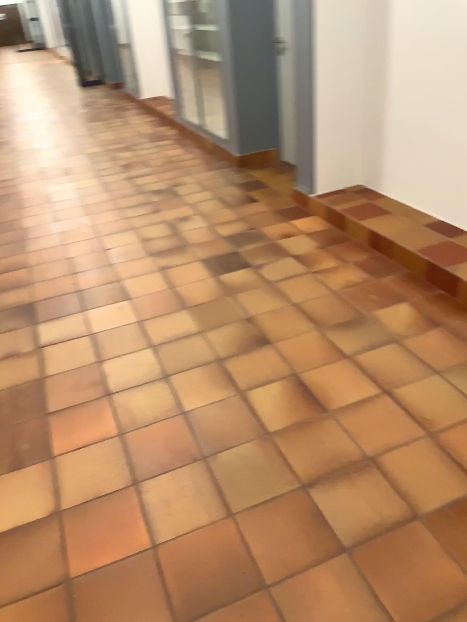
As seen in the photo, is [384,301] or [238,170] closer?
[384,301]

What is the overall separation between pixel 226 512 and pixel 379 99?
9.39ft

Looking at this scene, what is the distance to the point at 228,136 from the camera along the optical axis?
4758mm

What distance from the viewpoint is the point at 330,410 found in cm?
196

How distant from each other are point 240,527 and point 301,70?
2992mm

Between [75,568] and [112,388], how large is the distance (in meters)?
0.80

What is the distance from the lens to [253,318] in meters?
2.56

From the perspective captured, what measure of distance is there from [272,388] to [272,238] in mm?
1493

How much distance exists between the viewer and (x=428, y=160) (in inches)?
120

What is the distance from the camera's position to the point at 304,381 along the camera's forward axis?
2117 millimetres

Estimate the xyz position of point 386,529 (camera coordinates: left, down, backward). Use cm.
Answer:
(-45, 65, -150)

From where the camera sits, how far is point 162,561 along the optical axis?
1.48 metres

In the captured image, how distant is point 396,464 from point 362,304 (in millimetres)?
1028

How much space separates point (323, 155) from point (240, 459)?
2408mm

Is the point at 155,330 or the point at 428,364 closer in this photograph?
the point at 428,364

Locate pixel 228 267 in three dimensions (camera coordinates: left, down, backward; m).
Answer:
(0.02, -0.22, -3.07)

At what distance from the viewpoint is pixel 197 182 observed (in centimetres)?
454

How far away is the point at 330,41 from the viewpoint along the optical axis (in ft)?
10.6

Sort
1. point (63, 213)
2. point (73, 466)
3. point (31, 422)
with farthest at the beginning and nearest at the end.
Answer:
point (63, 213)
point (31, 422)
point (73, 466)

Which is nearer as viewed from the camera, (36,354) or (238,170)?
(36,354)

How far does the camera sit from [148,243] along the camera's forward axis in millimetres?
3496

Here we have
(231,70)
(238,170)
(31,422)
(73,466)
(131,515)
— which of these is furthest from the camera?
(238,170)

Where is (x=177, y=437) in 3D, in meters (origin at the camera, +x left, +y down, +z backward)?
(0.20, 0.49, -1.91)
